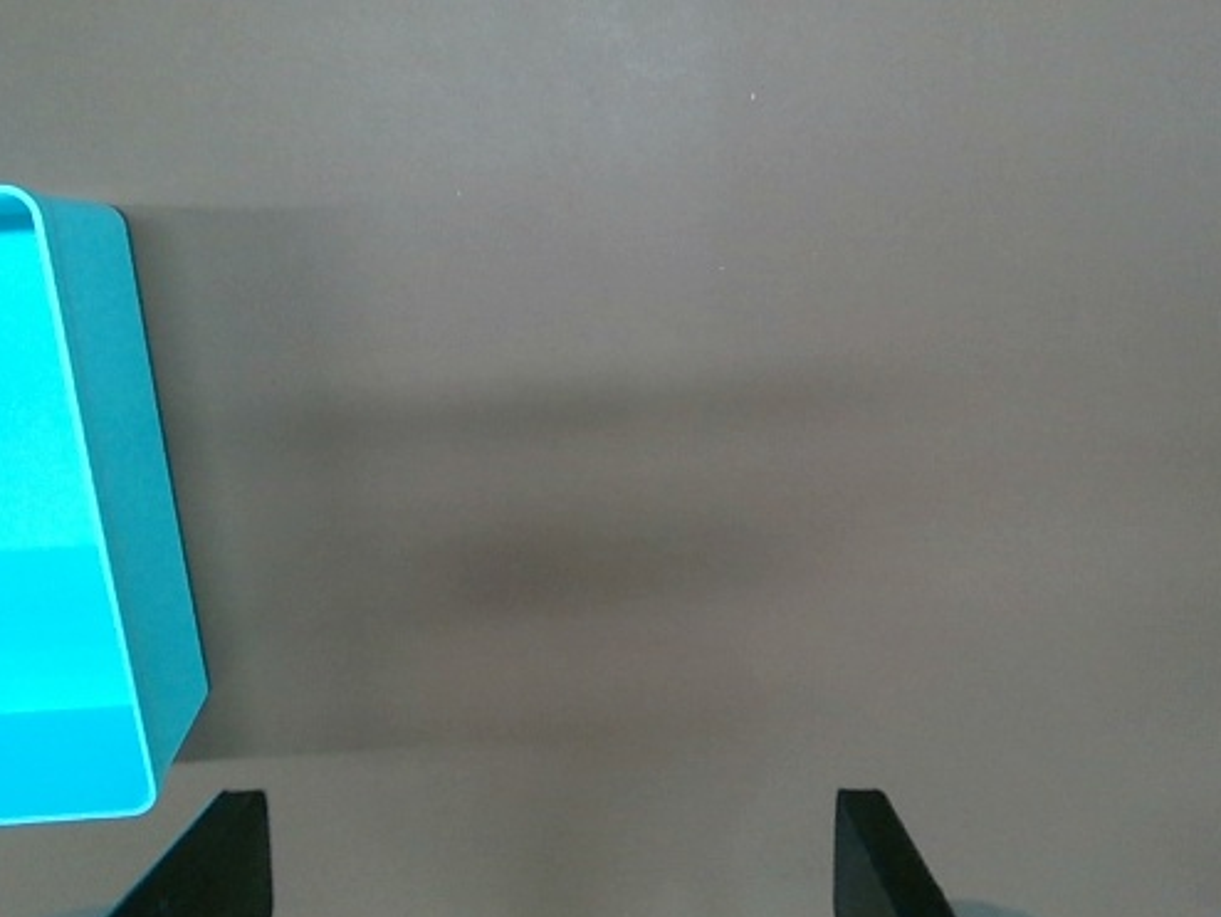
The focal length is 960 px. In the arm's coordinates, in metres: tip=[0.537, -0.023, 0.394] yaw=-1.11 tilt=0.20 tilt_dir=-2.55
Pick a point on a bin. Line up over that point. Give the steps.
Bin: pixel (127, 458)
Spot straight below the gripper: (578, 356)
Gap right in the image ≈ -0.236 m
Gap up in the image ≈ -0.036 m
Image right, in the arm's axes = (cos(yaw), sin(yaw)) = (cos(-1.11), sin(-1.11)) = (0.445, -0.896)
Image up, in the arm's axes = (-sin(yaw), cos(yaw)) = (0.896, 0.445)
Move = gap right * image right + gap up * image up = -0.236 * (0.445, -0.896) + (-0.036) * (0.896, 0.445) = (-0.137, 0.195) m
Goal = tip + move = (0.537, -0.023) + (-0.137, 0.195) = (0.400, 0.172) m
Distance to move = sqrt((-0.137)^2 + 0.195^2) = 0.238 m
Lined up before the move (within 0.02 m)? 0.238 >= 0.02, so no
